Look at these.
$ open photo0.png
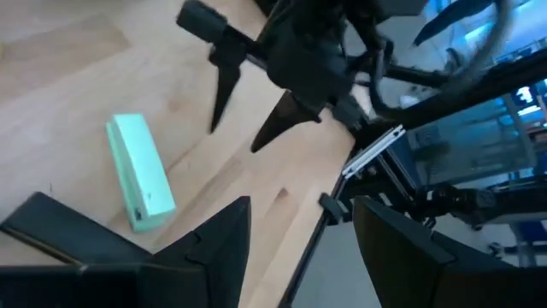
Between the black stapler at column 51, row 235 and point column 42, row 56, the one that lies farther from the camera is point column 42, row 56.
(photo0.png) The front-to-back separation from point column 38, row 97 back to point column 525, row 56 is 14.6 cm.
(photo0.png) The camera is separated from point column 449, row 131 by 180.6 cm.
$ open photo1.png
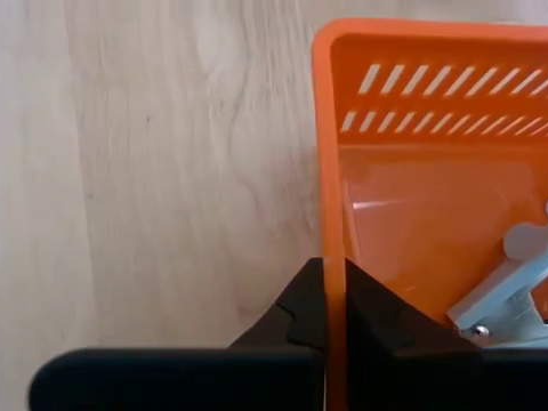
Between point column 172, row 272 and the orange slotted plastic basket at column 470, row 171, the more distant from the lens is the orange slotted plastic basket at column 470, row 171.
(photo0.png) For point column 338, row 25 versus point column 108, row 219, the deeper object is point column 108, row 219.
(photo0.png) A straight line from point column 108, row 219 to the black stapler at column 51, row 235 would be 6.4 cm long.
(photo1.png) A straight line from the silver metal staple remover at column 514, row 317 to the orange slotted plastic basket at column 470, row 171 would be 5.9 cm long.
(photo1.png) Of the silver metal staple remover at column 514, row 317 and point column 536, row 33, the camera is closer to point column 536, row 33.
